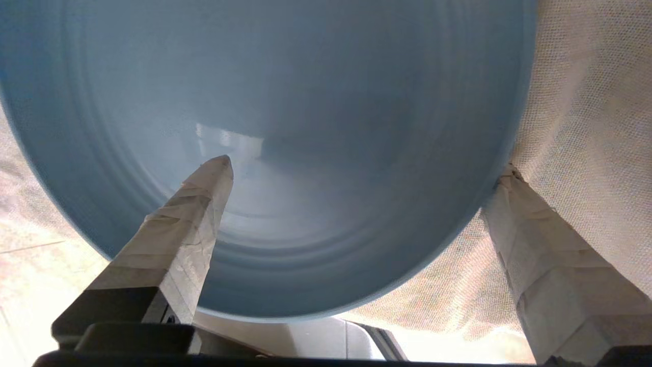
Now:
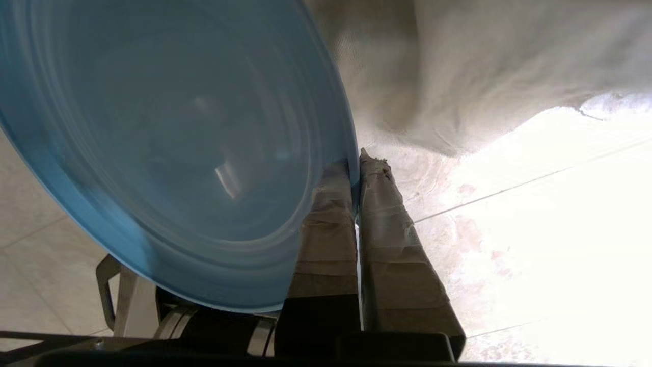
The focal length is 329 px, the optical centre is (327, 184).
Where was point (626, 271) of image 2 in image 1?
out of view
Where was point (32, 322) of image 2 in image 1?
out of view
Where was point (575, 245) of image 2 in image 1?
out of view
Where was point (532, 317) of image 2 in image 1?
out of view
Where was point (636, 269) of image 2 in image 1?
out of view
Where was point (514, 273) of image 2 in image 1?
out of view
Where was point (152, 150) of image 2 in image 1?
out of view
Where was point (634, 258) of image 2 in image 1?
out of view
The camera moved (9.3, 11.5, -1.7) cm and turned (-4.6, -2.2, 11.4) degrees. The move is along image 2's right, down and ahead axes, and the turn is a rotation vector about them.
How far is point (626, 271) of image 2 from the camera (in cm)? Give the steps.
In image 1: out of view, so can't triangulate
Estimated depth ~ 65.8 cm
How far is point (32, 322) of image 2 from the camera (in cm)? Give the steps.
In image 1: out of view, so can't triangulate
Estimated depth ~ 101.2 cm
